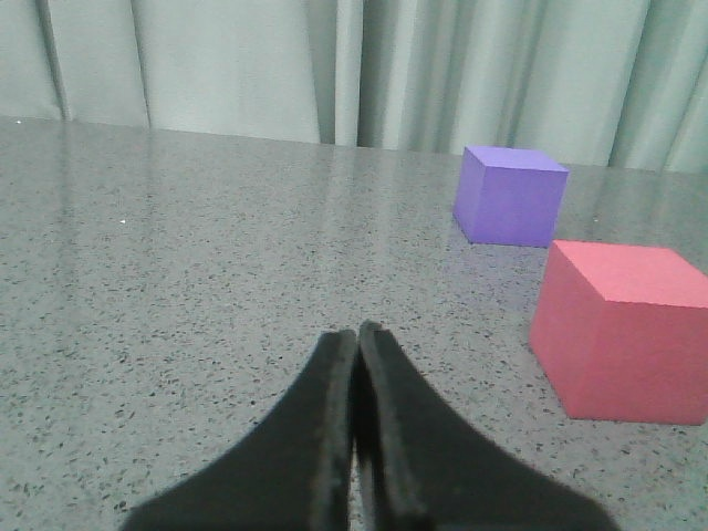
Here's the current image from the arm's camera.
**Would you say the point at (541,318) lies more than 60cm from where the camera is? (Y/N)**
N

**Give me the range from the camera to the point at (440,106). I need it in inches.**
Somewhere near 26.5in.

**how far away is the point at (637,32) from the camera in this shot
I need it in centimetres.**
I'd say 60.2cm.

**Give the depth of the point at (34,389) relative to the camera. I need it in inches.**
It's about 8.7in away.

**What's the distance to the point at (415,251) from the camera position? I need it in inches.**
Approximately 15.0in.

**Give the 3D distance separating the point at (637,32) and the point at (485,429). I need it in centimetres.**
Straight line: 55.1cm.

